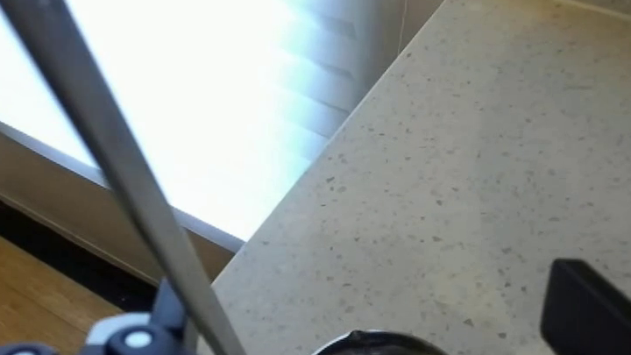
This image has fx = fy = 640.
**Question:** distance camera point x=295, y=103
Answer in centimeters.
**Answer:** 72.8 centimetres

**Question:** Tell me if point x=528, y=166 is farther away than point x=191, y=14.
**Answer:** nope

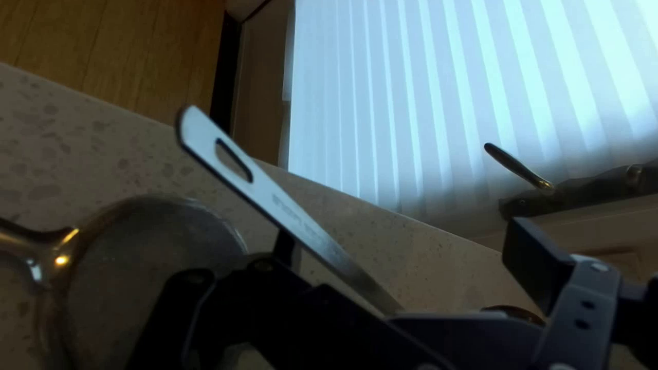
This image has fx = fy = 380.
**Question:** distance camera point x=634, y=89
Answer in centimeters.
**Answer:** 48.7 centimetres

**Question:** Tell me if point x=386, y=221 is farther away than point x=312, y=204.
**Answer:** yep

